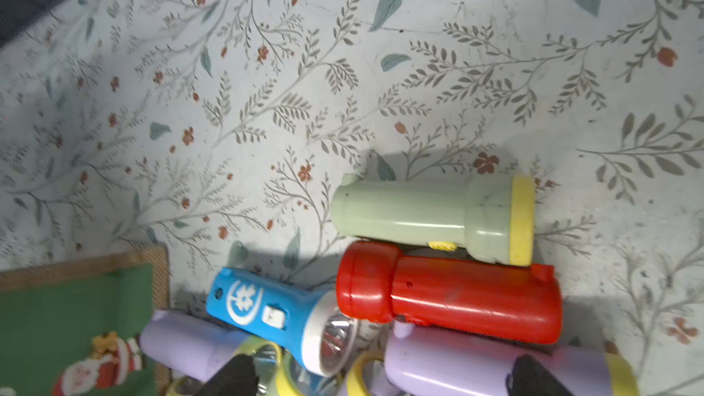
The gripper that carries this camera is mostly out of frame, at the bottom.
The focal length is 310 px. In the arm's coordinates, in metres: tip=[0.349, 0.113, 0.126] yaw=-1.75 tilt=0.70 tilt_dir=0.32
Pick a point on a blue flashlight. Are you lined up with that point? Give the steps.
Blue flashlight: pixel (293, 317)
Where the gripper would land if lowered vertically: (444, 316)
Offset right in the picture ≈ -0.093 m
Offset up in the picture ≈ -0.007 m
Picture right, in the arm's axes = (cos(yaw), sin(yaw)) = (cos(-1.75), sin(-1.75)) = (-0.178, -0.984)
Picture up, in the arm's axes = (-sin(yaw), cos(yaw)) = (0.984, -0.178)
Move = offset right × picture right + offset up × picture up = -0.093 × (-0.178, -0.984) + (-0.007) × (0.984, -0.178) = (0.010, 0.093) m
New position = tip + move = (0.349, 0.113) + (0.010, 0.093) = (0.359, 0.206) m
Distance to move = √(0.010² + 0.093²) = 0.094 m
Lined up (within 0.02 m)? 0.094 ≥ 0.02, so no
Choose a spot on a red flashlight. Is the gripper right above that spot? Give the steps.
Red flashlight: pixel (491, 299)
Where the gripper would land if lowered vertically: (444, 316)
Offset right in the picture ≈ 0.025 m
Offset up in the picture ≈ 0.010 m
Picture right, in the arm's axes = (cos(yaw), sin(yaw)) = (cos(-1.75), sin(-1.75)) = (-0.178, -0.984)
Picture up, in the arm's axes = (-sin(yaw), cos(yaw)) = (0.984, -0.178)
Move = offset right × picture right + offset up × picture up = 0.025 × (-0.178, -0.984) + 0.010 × (0.984, -0.178) = (0.005, -0.026) m
New position = tip + move = (0.349, 0.113) + (0.005, -0.026) = (0.354, 0.087) m
Distance to move = √(0.005² + (-0.026)²) = 0.026 m
Lined up (within 0.02 m)? 0.026 ≥ 0.02, so no
